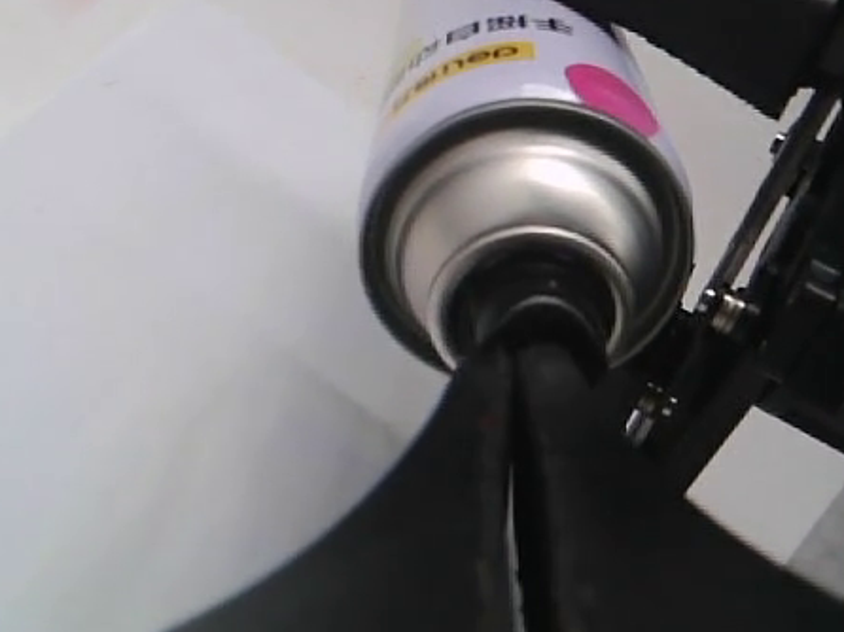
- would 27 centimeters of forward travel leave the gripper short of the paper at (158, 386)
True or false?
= false
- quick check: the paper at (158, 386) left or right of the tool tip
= left
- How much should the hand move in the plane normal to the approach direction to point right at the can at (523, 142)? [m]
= right by 0.001, then up by 0.030
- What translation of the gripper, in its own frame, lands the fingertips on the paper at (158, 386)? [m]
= left by 0.096, then down by 0.064, then forward by 0.119
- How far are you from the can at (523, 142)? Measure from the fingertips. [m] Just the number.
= 0.048
